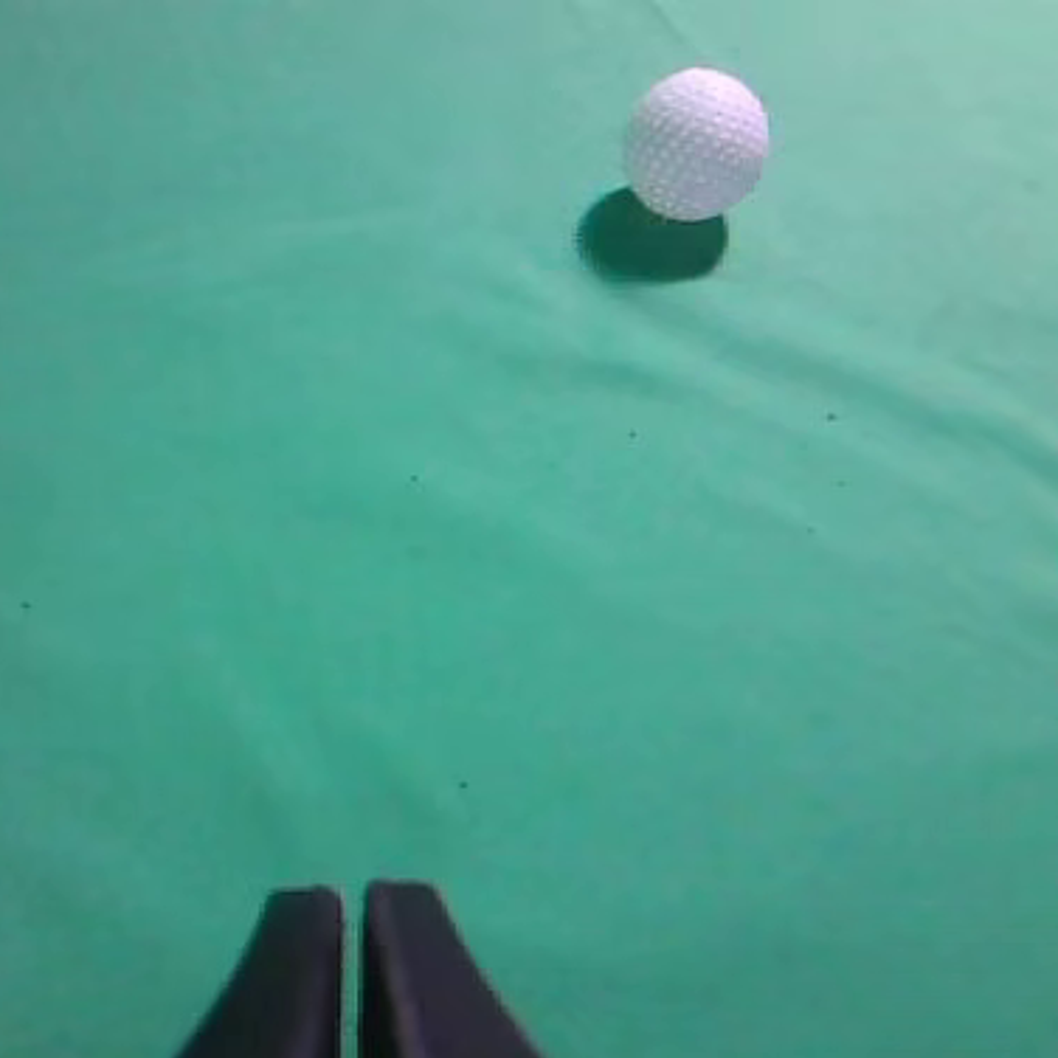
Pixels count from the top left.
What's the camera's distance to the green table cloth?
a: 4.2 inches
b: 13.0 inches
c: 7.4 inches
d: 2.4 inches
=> b
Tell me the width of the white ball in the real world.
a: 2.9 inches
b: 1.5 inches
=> b
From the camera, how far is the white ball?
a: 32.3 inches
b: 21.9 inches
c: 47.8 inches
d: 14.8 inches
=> d
